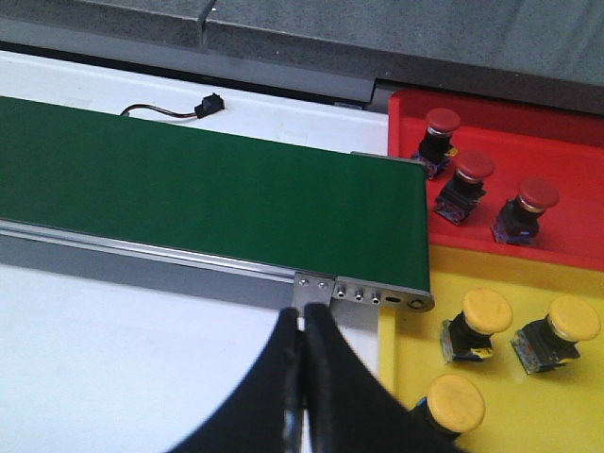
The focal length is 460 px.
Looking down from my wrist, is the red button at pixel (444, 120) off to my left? no
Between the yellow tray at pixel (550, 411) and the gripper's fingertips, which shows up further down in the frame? the yellow tray at pixel (550, 411)
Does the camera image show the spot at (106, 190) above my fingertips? yes
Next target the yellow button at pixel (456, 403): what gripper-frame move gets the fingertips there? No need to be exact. 10 centimetres to the right; 15 centimetres down; 15 centimetres forward
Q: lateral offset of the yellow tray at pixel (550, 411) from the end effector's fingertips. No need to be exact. 20 centimetres to the right
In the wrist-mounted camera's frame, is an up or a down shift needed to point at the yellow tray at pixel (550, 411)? down
